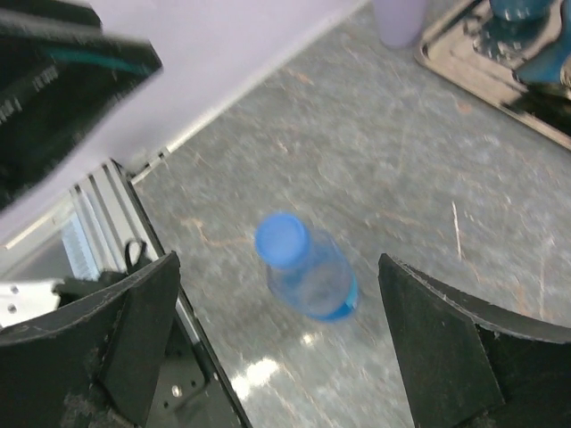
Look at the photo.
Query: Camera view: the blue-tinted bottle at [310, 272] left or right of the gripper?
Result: right
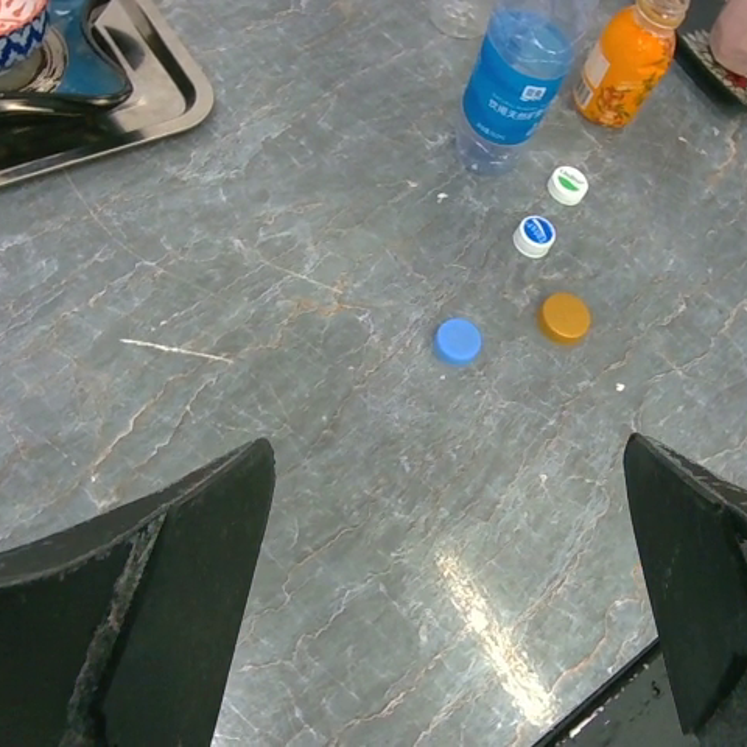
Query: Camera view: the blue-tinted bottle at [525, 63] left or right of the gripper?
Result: right
